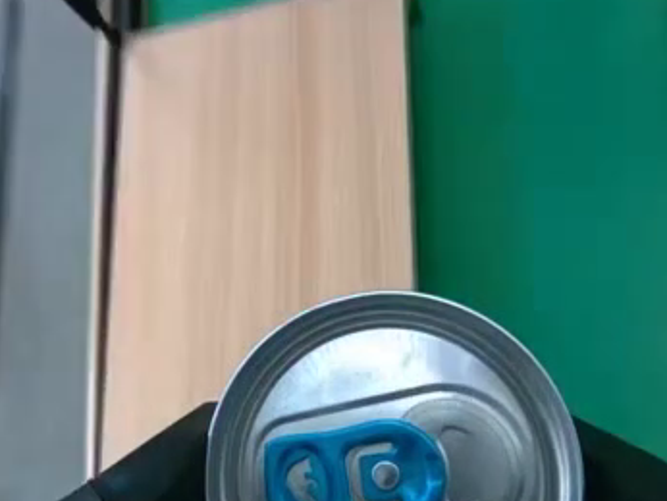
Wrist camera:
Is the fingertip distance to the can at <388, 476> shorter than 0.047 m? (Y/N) Y
